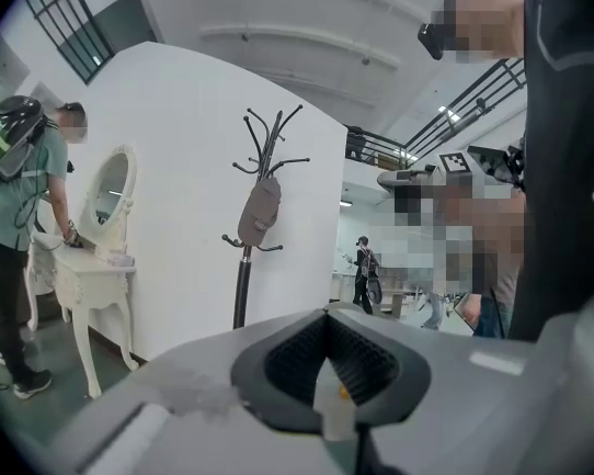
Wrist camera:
### The stand seen at (x=246, y=281): more than 28 centimetres from the lens or not? Yes or no?
Yes.

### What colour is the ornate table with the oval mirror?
White or cream

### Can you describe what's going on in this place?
This is an indoor space with white walls, a high ceiling and dark railings up above. A person wearing a backpack stands on the left by an ornate dressing table with a mirror, and a coat rack stands near the middle. More people and some equipment can be seen on the right, partly blurred out.

### what is distance of the spot at (x=367, y=187) to the camera
I need it in centimeters. Digits only.
283.7

### Tell me if the spot at (x=317, y=122) is nearer to the camera than 300 centimetres. Yes or no?
Yes.

### whats closer to the camera the spot at (x=421, y=83) or the spot at (x=300, y=196)
spot at (x=300, y=196)

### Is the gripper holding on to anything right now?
No, it doesn't appear to be holding anything.

